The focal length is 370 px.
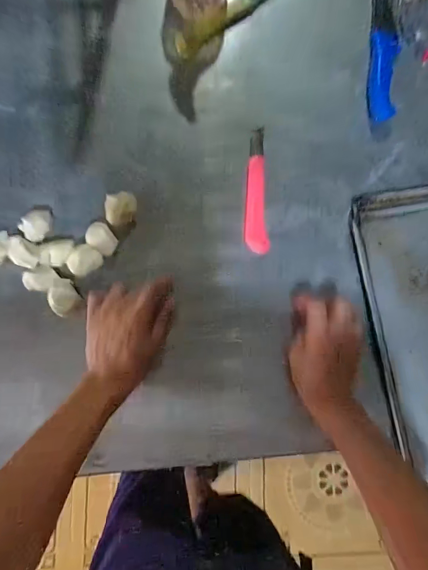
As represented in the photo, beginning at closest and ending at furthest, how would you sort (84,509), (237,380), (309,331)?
(309,331), (237,380), (84,509)

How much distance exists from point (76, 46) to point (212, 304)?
1.344 feet

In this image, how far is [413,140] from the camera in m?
0.533

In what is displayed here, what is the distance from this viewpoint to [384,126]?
527 millimetres

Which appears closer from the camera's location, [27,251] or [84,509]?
[27,251]

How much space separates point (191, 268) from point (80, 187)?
0.618 ft

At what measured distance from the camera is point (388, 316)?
0.497 m

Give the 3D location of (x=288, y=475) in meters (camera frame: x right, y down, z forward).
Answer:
(0.258, 0.657, 1.260)

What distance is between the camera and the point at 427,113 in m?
0.537

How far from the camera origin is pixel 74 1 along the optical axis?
0.514 m

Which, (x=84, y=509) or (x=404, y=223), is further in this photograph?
(x=84, y=509)

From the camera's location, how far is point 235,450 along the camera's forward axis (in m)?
0.482

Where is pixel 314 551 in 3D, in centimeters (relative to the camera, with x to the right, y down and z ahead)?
(33.3, 88.0, 120.6)

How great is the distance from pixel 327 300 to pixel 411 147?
273 mm

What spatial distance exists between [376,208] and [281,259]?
15.5 centimetres

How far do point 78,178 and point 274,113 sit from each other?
11.48 inches

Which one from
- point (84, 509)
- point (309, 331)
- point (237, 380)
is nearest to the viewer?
point (309, 331)

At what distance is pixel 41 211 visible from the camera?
473mm

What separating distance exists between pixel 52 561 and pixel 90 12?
1493 mm

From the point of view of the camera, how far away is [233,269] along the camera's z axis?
508 millimetres

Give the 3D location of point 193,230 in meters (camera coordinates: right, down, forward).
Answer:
(-0.028, -0.076, 0.506)

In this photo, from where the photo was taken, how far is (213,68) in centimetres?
52.9

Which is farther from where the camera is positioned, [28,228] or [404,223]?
[404,223]
